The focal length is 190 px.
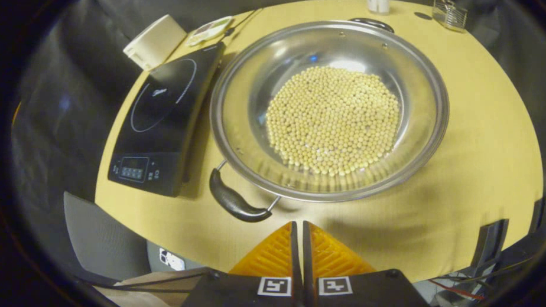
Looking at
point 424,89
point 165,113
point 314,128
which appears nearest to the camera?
point 424,89

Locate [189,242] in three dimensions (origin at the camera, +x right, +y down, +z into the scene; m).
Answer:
(-0.139, 0.161, 0.253)

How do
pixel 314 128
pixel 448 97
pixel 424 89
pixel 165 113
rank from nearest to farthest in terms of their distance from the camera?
pixel 448 97, pixel 424 89, pixel 314 128, pixel 165 113

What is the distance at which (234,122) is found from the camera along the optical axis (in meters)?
0.241

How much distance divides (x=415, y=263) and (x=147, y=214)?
45.3cm

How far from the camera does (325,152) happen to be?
223 mm

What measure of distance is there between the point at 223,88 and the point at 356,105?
0.603ft

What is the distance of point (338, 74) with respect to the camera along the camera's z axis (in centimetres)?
24.8

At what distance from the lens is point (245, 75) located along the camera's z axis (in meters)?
0.259

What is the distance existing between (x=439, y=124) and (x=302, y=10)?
503 mm

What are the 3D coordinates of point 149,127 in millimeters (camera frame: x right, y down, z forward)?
(-239, -52, 302)

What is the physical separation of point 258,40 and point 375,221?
1.089ft

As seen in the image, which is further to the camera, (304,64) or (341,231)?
(304,64)

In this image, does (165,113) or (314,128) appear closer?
(314,128)

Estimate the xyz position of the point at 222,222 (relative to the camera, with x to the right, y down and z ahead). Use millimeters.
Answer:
(-73, 109, 245)

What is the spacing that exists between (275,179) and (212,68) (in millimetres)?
265

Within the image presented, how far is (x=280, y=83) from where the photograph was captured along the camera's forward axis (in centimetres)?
27.4

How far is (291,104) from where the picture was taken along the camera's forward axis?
25.9cm

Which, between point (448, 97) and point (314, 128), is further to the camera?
point (314, 128)

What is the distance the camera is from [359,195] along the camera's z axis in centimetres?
14.0

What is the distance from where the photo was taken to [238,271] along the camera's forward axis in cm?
8.0

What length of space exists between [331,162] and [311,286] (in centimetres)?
17.0

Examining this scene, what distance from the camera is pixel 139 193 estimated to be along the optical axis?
33.1 centimetres
